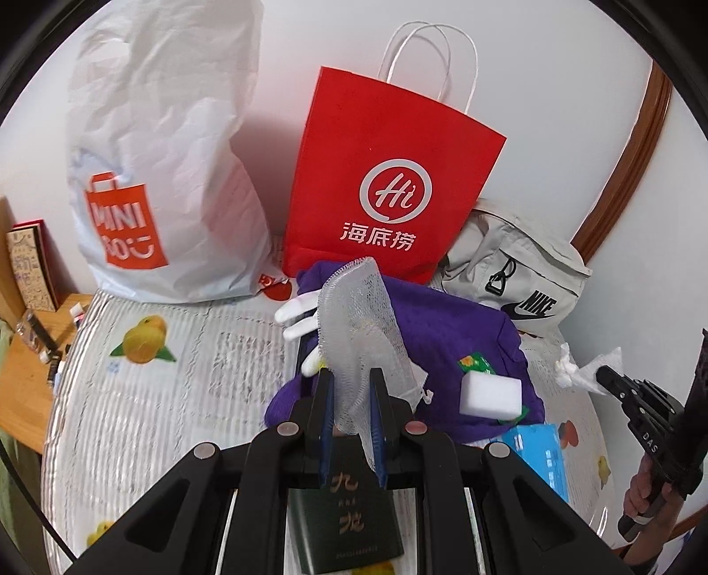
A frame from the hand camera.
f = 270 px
Q: Camera distance of the bed near <177, 389>, in mm? Roughly is fine. Tell me briefly.
A: The bed near <177, 389> sits about 227 mm away.
Q: The point at <325, 468> is how far from the camera, in mm? Roughly is fine. Tell me briefly.
A: That's 68 mm.
Q: Which is closest to the camera between the point at <470, 292> and the point at <320, 114>? Tell me briefly.
A: The point at <320, 114> sits closer.
Q: In this image, is the point at <349, 460> over 400 mm away from the camera? (Y/N)
A: N
Q: The point at <351, 447> is how far from the camera, in mm? Roughly is fine. Tell me briefly.
A: 188 mm, roughly.
